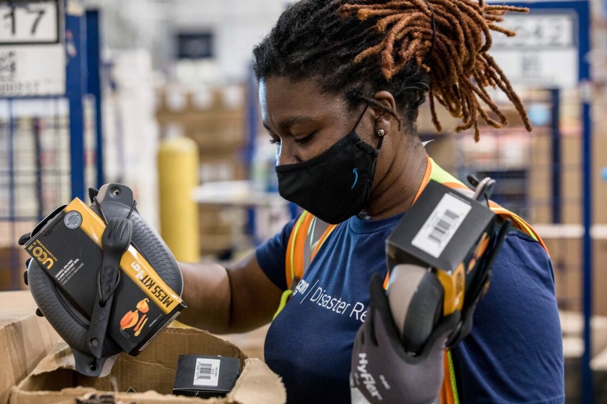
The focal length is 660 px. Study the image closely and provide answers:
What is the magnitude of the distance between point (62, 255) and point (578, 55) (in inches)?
105

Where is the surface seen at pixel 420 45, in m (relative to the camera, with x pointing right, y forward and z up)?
(0.21, 1.18, 0.28)

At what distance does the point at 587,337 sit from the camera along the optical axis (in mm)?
3145

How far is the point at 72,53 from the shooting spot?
226 centimetres

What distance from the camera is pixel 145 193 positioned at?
571cm

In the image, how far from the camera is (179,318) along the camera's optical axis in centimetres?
147

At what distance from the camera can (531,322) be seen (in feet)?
3.21

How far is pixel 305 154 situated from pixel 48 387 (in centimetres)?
60

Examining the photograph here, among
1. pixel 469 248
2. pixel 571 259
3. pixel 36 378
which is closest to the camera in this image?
pixel 469 248

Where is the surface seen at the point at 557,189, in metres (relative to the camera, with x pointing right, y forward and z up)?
(1.46, 3.78, 0.07)

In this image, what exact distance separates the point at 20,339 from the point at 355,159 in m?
0.67

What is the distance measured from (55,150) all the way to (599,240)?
9.64ft

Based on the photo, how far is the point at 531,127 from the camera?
1.37m

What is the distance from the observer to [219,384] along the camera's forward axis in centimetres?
104

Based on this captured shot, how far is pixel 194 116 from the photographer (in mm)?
7637

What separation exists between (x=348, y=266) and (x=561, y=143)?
2.98m

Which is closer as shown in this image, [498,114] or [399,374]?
[399,374]

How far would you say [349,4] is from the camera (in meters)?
1.17

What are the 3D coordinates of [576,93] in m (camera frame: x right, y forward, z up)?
(1.85, 4.43, 0.73)

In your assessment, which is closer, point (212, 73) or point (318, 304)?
point (318, 304)

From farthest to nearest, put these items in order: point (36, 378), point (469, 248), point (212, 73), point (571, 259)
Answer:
point (212, 73)
point (571, 259)
point (36, 378)
point (469, 248)

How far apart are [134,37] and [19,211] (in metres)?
11.1

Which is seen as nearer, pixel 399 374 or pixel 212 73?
pixel 399 374
